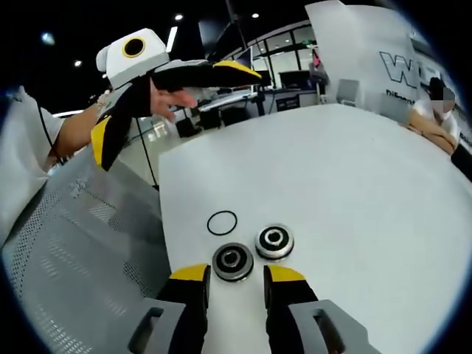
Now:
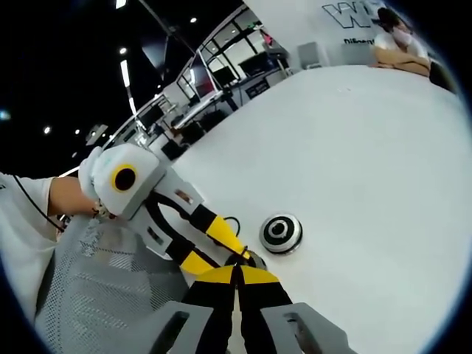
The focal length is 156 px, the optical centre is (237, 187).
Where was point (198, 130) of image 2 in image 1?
[216, 119]
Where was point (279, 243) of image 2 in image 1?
[272, 250]
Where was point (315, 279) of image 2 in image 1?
hidden
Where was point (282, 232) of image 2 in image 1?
[276, 241]
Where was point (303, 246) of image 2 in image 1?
[289, 259]
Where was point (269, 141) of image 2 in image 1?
[286, 156]
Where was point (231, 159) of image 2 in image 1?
[245, 159]
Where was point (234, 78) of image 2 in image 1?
[270, 84]
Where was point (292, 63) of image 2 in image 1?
[329, 92]
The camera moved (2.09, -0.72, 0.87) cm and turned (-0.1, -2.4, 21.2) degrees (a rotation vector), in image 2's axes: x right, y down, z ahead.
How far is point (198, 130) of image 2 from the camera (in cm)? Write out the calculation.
Same point in image 1: (216, 119)
Lens distortion: too large to triangulate
Depth ≈ 339.1 cm
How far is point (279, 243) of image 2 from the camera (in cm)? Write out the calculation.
Same point in image 1: (272, 250)
Lens distortion: small
Corrected for the turn = (272, 250) rotated by (0.1, 2.4, -21.2) degrees = (299, 232)
Parallax in x = 299 − 279 = 20 px
Pixels from centre = 299 − 237 = 62 px
Depth = (focal length × move right − pixels from centre × move ahead) / parallax = (156 × 2.09 − 62 × 0.87) / 20 = (326.04 − 53.94) / 20 = 272.1 / 20 = 13.6 cm
